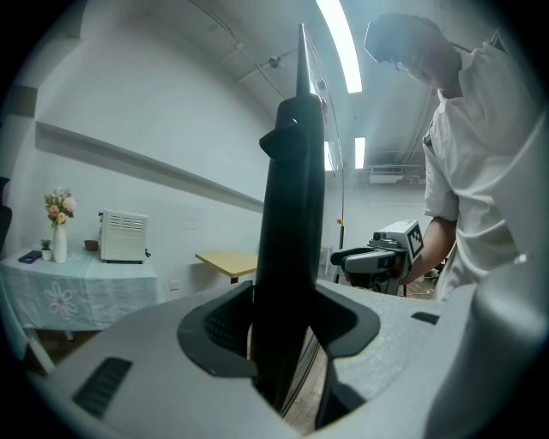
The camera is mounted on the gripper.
which one closer to camera, pixel <272, 160> or pixel <185, 133>?
Answer:
Pixel <272, 160>
Depth estimate for pixel <306, 268>, please. Roughly is fine.
Answer:
9 centimetres
Depth ordering question: pixel <367, 214> in front of pixel <388, 259> relative to the camera?
Answer:
No
Work out how far pixel <157, 211> is from the camera's viewpoint. Roughly is fine.
Answer:
101 centimetres
Judge whether pixel <178, 213> lies more than 300 centimetres away from the camera.
Answer:
No
Please determine how far apart pixel <306, 268> and pixel <185, 133> are. Roughly is fine.
Answer:
174 centimetres
